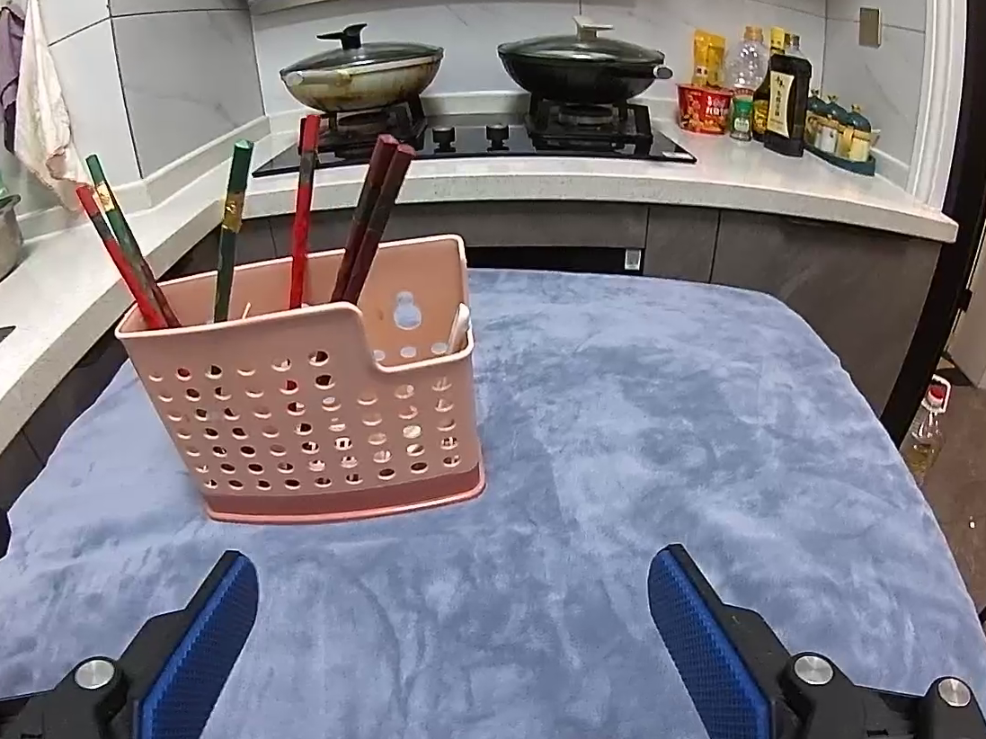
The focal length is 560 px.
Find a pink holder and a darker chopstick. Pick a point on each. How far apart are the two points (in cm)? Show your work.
Pink holder: at (318, 412), depth ≈ 28.3 cm
Darker chopstick: at (384, 148), depth ≈ 19.9 cm
Difference across the image ≈ 11.2 cm
Depth difference = 28.3 − 19.9 = 8.4 cm
Straight-line distance = √(difference across the image² + depth difference²) = √(11.2² + 8.4²) = 14.0 cm
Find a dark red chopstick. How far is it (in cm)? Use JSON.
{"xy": [308, 140], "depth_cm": 26.4}
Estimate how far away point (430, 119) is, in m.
1.14
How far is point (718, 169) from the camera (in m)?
0.79
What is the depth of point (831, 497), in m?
0.29
